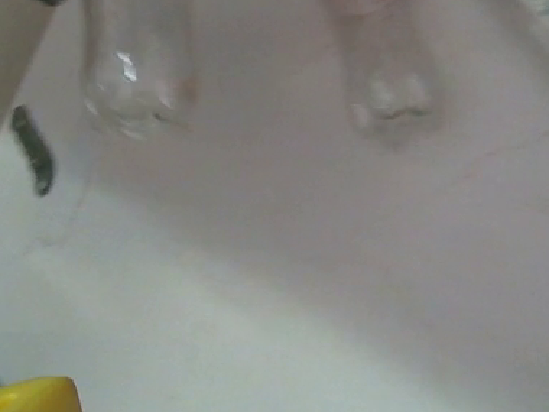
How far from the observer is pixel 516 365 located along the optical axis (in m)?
0.31

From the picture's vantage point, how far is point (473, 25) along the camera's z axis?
14.57 inches

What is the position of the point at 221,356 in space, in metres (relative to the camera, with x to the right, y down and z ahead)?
(-0.039, 0.112, 0.428)

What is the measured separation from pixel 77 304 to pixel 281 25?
312 millimetres

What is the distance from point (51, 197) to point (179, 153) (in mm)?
179

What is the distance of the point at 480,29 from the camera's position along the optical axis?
1.201ft

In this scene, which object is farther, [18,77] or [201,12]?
[18,77]

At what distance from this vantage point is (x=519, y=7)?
0.30m

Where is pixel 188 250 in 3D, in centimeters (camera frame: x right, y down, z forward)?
(-7.0, 3.7, 47.3)

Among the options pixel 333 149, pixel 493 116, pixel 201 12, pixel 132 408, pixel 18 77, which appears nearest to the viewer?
pixel 493 116

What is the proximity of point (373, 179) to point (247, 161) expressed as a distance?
11.5 cm

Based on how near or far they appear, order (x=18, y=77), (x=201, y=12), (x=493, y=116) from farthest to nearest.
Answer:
1. (x=18, y=77)
2. (x=201, y=12)
3. (x=493, y=116)

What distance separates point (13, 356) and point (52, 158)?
0.667 ft

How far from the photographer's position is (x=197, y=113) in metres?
0.50

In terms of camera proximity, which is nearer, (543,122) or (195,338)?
(543,122)

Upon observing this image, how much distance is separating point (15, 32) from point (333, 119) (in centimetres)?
49.5

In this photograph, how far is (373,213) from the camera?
1.251 feet

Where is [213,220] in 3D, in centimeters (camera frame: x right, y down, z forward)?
(-4.9, 1.2, 46.5)

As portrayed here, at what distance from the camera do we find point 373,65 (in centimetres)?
34.8

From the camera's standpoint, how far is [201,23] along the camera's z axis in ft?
1.74

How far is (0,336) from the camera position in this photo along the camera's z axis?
0.59 metres

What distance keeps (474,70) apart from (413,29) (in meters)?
0.06

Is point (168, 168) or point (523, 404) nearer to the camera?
point (523, 404)
